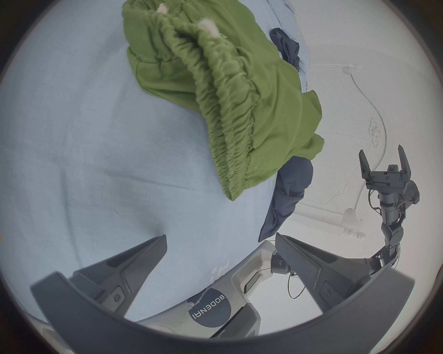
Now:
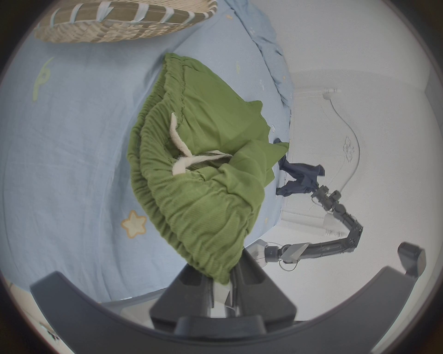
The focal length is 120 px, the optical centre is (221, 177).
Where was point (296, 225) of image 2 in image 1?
[311, 220]
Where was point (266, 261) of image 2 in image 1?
[273, 272]
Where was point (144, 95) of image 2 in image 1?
out of view
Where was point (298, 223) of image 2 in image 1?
[313, 218]
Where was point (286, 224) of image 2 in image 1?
[298, 218]
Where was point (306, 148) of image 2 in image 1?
[326, 127]
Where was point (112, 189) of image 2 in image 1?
moved
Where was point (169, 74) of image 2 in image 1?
out of view
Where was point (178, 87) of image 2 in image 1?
out of view
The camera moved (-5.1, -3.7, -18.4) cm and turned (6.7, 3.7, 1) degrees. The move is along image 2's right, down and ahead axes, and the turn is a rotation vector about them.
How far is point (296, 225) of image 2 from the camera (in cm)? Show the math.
Match in image 1: (311, 220)
Lens distortion: too large to triangulate
Depth ~ 85.9 cm
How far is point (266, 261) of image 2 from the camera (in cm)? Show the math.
Match in image 1: (273, 272)
Lens distortion: too large to triangulate
Depth ~ 48.6 cm
